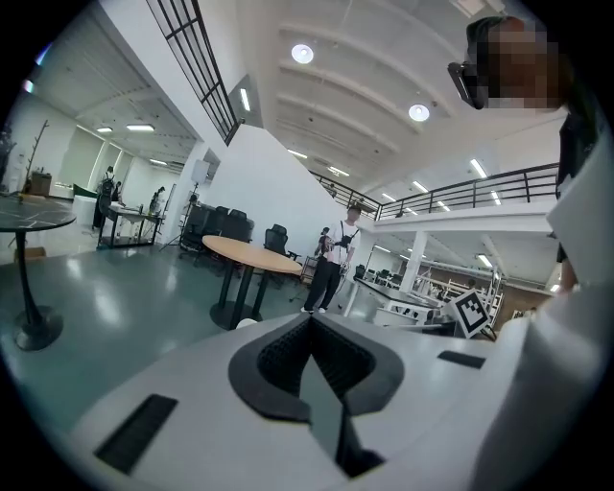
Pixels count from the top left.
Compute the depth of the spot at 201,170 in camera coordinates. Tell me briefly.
1.99 m from the camera.
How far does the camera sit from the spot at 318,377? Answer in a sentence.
That's 1.02 m.
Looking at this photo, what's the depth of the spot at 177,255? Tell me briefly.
Looks like 2.06 m.
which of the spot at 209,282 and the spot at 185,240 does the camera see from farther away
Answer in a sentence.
That would be the spot at 185,240.
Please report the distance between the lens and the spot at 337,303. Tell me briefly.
Somewhere near 2.85 m.
